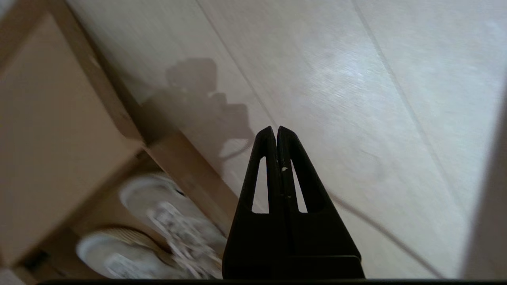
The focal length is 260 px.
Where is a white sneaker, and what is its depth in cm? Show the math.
Pixel: (117, 250)
Opposite edges: (77, 253), (168, 253)
Size in pixels = 168 - 77 = 91 px
Physical size ≈ 16.8 cm
Depth = focal length * physical size / size in pixels = 260 * 16.8 / 91 = 48.0 cm
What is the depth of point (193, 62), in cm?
43.9
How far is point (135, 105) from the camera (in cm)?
45.7
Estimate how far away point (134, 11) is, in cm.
42.6
